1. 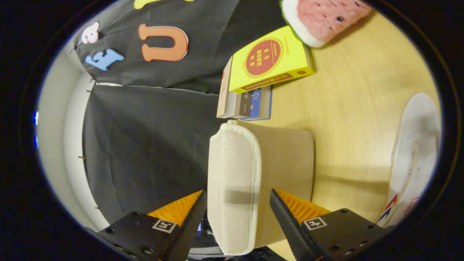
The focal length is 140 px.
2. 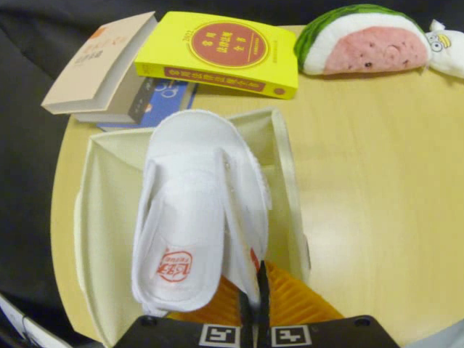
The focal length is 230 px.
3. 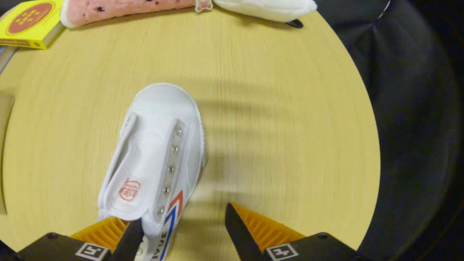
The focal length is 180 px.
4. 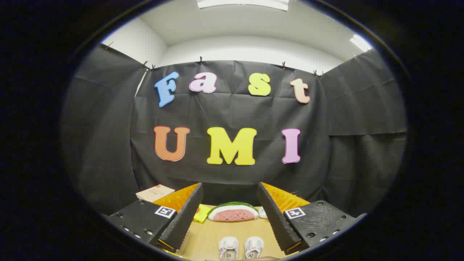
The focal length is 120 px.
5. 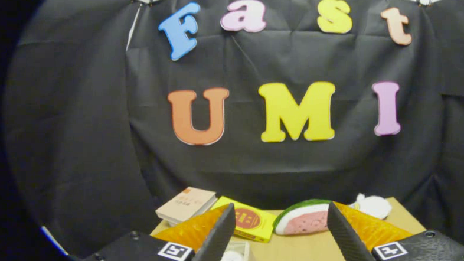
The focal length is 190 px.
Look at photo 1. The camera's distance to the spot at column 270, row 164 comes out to 17 cm.
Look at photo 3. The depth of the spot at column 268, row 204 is 19 cm.
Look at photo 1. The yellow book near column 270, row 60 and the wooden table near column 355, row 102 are 23 cm apart.
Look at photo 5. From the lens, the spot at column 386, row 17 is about 62 cm away.
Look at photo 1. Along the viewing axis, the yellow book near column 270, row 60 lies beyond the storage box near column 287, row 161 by 10 cm.
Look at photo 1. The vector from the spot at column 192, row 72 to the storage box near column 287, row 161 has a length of 83 cm.
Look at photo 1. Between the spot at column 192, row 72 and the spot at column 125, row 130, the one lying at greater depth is the spot at column 125, row 130.
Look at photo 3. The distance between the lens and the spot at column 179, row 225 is 16 cm.
